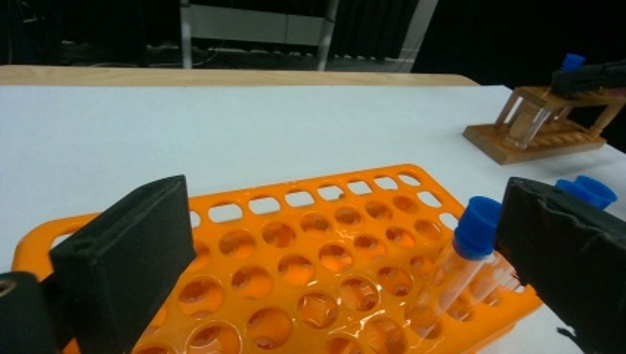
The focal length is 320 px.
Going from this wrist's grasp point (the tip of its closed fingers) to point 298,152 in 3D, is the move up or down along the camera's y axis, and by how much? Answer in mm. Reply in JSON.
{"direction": "up", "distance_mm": 32}

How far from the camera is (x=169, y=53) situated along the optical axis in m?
1.929

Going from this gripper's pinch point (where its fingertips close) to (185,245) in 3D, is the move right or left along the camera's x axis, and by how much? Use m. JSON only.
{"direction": "left", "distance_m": 0.043}

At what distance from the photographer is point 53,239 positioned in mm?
142

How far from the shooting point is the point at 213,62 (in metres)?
1.938

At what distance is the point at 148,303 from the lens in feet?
0.226

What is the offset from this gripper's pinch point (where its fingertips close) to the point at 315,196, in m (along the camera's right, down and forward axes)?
(-0.008, 0.004, 0.085)

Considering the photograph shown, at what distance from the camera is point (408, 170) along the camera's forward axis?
0.244 metres

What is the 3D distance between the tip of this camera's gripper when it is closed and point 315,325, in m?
0.063

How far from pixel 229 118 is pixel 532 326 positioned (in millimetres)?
316

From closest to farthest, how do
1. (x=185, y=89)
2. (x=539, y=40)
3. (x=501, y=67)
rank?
(x=185, y=89) < (x=539, y=40) < (x=501, y=67)

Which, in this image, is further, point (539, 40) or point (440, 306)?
point (539, 40)

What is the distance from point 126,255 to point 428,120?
438mm

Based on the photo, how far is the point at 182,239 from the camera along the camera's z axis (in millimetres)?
82

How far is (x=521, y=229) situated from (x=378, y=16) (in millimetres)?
2644

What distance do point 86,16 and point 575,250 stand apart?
197.5 centimetres

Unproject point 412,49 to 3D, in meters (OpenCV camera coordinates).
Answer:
(0.850, -1.099, 2.731)

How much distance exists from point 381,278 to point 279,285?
54 millimetres

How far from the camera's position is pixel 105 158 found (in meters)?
0.259

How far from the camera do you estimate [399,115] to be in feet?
1.425

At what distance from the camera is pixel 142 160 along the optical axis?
0.266 metres

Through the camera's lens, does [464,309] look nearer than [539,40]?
Yes

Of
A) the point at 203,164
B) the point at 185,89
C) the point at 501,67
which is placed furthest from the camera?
the point at 501,67

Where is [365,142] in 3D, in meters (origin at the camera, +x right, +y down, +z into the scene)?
(0.059, -0.040, 0.361)

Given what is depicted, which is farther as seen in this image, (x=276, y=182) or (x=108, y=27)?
(x=108, y=27)

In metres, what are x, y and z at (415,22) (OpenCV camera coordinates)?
(0.823, -1.248, 2.566)

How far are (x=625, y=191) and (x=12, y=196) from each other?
0.617 meters
